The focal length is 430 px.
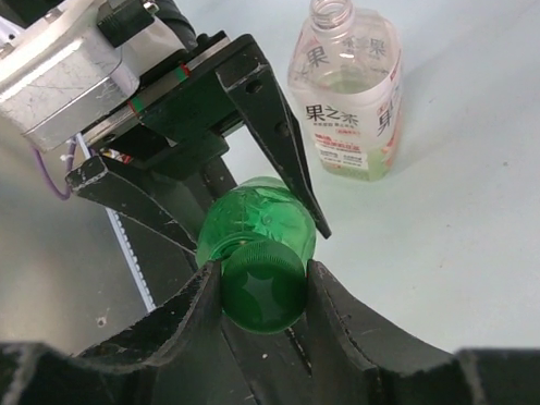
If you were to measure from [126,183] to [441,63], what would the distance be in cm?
41.6

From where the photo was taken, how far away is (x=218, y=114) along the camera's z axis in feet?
0.726

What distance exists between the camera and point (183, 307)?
10.0cm

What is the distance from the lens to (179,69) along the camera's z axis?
7.30 inches

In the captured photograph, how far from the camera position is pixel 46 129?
138mm

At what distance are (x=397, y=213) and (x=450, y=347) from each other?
0.458ft

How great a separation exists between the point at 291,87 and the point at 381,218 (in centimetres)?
18.4

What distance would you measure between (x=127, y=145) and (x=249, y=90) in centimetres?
7.2

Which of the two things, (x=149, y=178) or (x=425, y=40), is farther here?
(x=425, y=40)

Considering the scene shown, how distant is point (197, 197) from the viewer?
1.701 feet

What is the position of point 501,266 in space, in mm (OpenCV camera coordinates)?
(220, 61, 402)

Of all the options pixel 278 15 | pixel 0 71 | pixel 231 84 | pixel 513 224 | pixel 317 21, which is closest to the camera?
pixel 0 71

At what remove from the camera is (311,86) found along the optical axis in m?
0.324

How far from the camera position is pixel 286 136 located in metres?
0.217

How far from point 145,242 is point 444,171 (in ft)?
1.151

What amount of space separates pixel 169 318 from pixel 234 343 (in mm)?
22

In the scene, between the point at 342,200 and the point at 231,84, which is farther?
the point at 342,200

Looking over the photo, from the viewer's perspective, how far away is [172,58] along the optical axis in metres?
0.185

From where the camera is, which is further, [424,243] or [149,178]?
[424,243]

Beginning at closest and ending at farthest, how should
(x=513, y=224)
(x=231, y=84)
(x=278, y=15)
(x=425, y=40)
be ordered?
(x=231, y=84), (x=513, y=224), (x=425, y=40), (x=278, y=15)

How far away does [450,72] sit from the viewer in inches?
18.97

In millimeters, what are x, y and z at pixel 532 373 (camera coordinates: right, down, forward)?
(20, 13, 32)

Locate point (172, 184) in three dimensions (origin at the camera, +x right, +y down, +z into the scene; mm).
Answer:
(-59, -11, 258)
